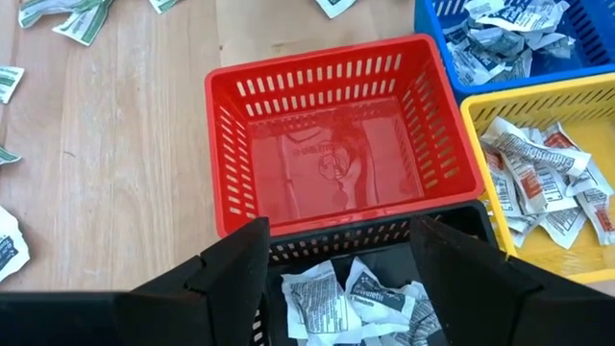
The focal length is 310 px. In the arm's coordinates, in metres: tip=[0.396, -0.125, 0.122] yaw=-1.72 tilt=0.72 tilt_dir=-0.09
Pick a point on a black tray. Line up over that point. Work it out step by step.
Black tray: pixel (335, 252)
Where the gripper would land: (332, 260)
Gap right in the image ~ 0.002 m
Gap up in the image ~ 0.005 m
Image right, in the arm's axes = (cos(yaw), sin(yaw)) = (cos(-1.72), sin(-1.72)) = (-0.149, -0.989)
Image up, in the arm's axes = (-sin(yaw), cos(yaw)) = (0.989, -0.149)
Move = gap right * image right + gap up * image up = 0.002 * (-0.149, -0.989) + 0.005 * (0.989, -0.149) = (0.005, -0.003) m
Target = tip + move = (0.396, -0.125) + (0.005, -0.003) = (0.401, -0.128) m
Distance to move = sqrt(0.005**2 + (-0.003)**2) = 0.006 m
Lined up before moving (within 0.02 m)? 0.006 < 0.02, so yes
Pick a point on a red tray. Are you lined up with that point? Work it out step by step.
Red tray: pixel (335, 164)
Where the gripper would land: (332, 260)
Gap right in the image ~ 0.004 m
Gap up in the image ~ 0.070 m
Image right, in the arm's axes = (cos(yaw), sin(yaw)) = (cos(-1.72), sin(-1.72)) = (-0.149, -0.989)
Image up, in the arm's axes = (-sin(yaw), cos(yaw)) = (0.989, -0.149)
Move = gap right * image right + gap up * image up = 0.004 * (-0.149, -0.989) + 0.070 * (0.989, -0.149) = (0.069, -0.014) m
Target = tip + move = (0.396, -0.125) + (0.069, -0.014) = (0.465, -0.139) m
Distance to move = sqrt(0.069**2 + (-0.014)**2) = 0.070 m
Lined up (within 0.02 m)? 0.070 >= 0.02, so no
